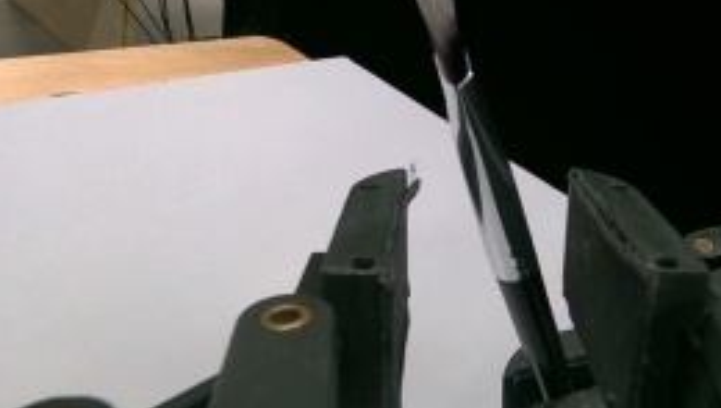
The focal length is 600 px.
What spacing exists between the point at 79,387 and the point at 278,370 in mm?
218

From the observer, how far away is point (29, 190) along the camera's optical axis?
33.5 cm

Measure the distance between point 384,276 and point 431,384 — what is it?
0.229m

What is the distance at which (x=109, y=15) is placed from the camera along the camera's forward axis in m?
1.608

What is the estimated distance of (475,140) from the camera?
0.277ft

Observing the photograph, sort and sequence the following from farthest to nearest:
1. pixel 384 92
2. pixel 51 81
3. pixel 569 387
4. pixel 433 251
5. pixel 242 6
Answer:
pixel 242 6 → pixel 384 92 → pixel 51 81 → pixel 433 251 → pixel 569 387

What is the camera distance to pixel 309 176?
409mm

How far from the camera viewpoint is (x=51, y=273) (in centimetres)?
29.2

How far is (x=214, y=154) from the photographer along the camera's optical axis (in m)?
0.405

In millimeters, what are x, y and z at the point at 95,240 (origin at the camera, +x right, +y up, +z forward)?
(-130, -18, 316)

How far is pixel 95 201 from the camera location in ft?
1.111

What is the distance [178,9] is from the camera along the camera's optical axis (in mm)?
1837

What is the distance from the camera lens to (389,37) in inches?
52.98

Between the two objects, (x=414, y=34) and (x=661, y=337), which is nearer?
(x=661, y=337)

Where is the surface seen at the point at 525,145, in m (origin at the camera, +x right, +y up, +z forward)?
(0.328, 0.115, 1.162)

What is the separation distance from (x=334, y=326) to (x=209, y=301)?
24.2 centimetres

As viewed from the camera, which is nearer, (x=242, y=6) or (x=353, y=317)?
(x=353, y=317)

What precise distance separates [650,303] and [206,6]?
2037 mm

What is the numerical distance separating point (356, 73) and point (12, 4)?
172.7cm

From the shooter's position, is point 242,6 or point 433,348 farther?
point 242,6

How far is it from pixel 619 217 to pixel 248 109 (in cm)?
40.4

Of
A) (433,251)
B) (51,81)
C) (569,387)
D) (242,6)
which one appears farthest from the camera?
(242,6)

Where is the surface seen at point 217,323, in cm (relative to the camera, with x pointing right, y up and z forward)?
(-6.5, -5.5, 29.0)
